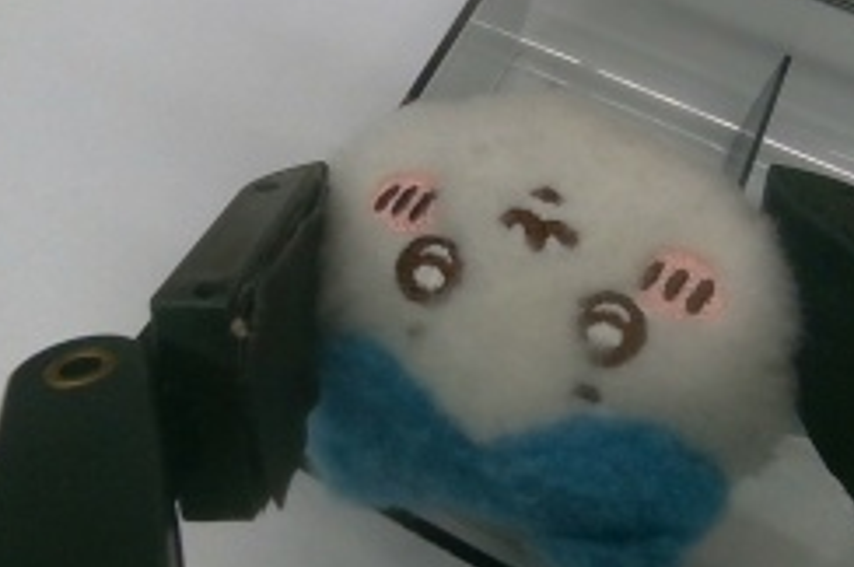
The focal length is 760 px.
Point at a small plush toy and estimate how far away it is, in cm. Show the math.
Location: (558, 295)
Edge pixels: (326, 319), (790, 361)
Apparent span = √((790 − 326)² + (361 − 319)²) = 466 px
Real span ≈ 4.7 cm
Distance = focal length × real span ÷ apparent span = 760 × 4.7 ÷ 466 = 7.7 cm
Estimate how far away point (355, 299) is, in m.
0.077
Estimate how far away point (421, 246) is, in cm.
7.5
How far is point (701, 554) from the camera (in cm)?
14.3
